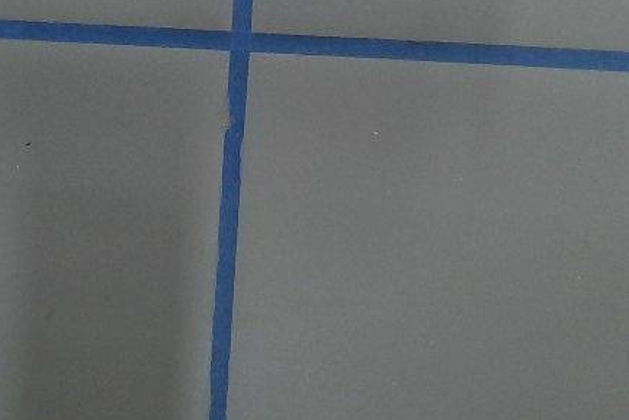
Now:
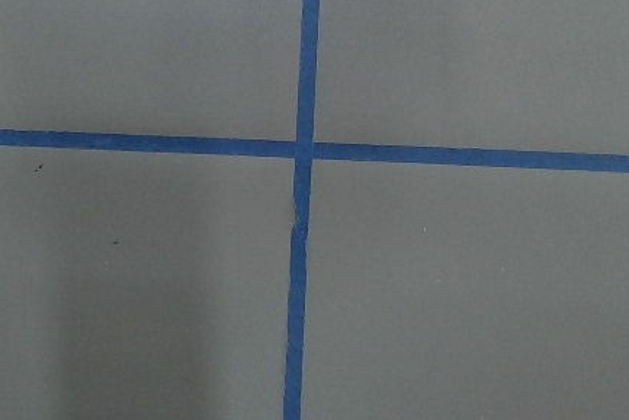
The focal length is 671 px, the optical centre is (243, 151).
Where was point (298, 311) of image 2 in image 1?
[231, 223]
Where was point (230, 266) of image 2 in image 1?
[156, 172]
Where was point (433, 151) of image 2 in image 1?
[387, 45]
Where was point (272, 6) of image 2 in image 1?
out of view
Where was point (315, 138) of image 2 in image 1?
[254, 29]
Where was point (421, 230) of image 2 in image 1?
[371, 134]
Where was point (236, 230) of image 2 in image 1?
[162, 132]
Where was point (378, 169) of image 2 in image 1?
[324, 64]
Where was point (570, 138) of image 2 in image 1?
[545, 31]
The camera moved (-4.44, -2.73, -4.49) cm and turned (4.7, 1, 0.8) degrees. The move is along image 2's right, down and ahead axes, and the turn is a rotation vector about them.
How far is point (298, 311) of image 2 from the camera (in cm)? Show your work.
In image 1: (231, 223)
Lens distortion: small
With the camera's turn undone = (231, 223) rotated by (-4.7, -1, -0.8) degrees = (220, 280)
Parallax in x = 220 - 298 = -78 px
Pixels from centre = 220 - 243 = -23 px
Depth = (focal length · move right - pixels from centre · move ahead) / parallax = (671 · (-4.44) - (-23) · (-4.49)) / (-78) = (-2979.24 - 103.27) / (-78) = -3082.51 / (-78) = 39.5 cm
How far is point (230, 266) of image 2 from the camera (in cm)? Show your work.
In image 1: (156, 172)
Lens distortion: small
With the camera's turn undone = (156, 172) rotated by (-4.7, -1, -0.8) degrees = (144, 229)
Parallax in x = 144 - 230 = -86 px
Pixels from centre = 144 - 243 = -99 px
Depth = (focal length · move right - pixels from centre · move ahead) / parallax = (671 · (-4.44) - (-99) · (-4.49)) / (-86) = (-2979.24 - 444.51) / (-86) = -3423.75 / (-86) = 39.8 cm
